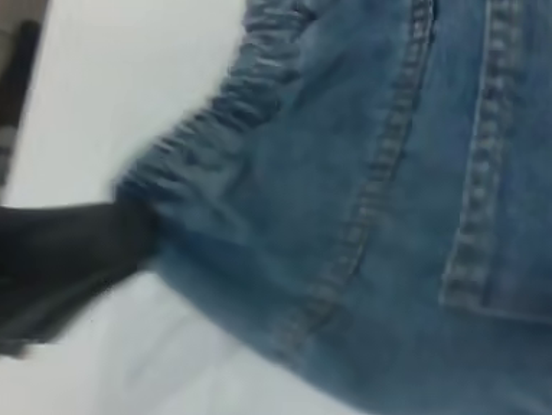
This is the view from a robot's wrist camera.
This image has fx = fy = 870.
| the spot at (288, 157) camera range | 34cm |
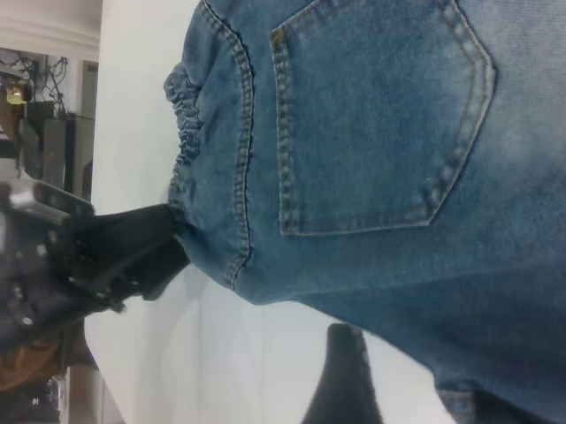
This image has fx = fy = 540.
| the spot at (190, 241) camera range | 36cm |
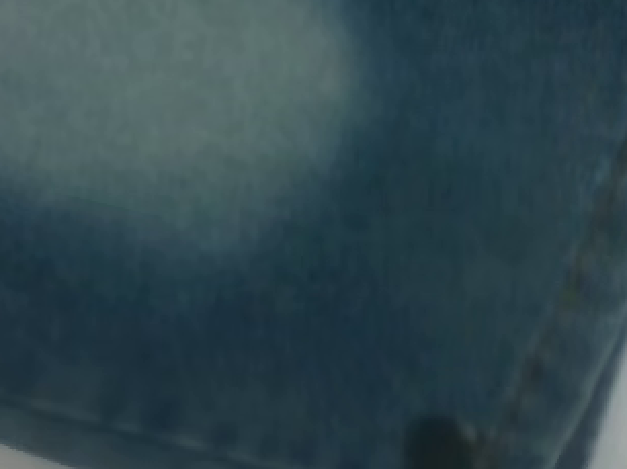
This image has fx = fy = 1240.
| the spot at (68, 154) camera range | 36cm |
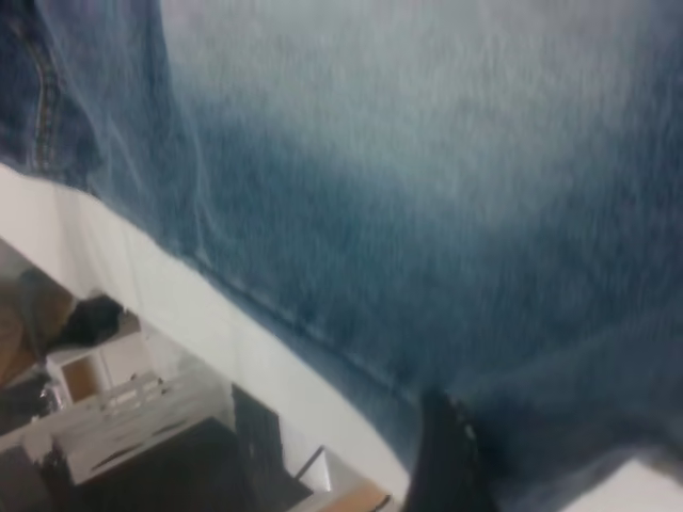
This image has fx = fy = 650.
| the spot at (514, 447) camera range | 10cm |
